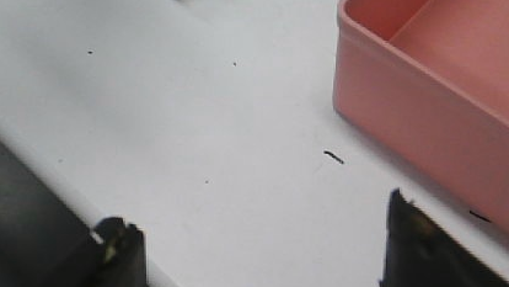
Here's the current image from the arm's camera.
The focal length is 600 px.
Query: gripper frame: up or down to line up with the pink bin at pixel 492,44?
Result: down
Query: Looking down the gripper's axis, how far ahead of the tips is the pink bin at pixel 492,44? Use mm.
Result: 344
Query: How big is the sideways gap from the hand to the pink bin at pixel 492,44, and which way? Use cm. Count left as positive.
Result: -17.7
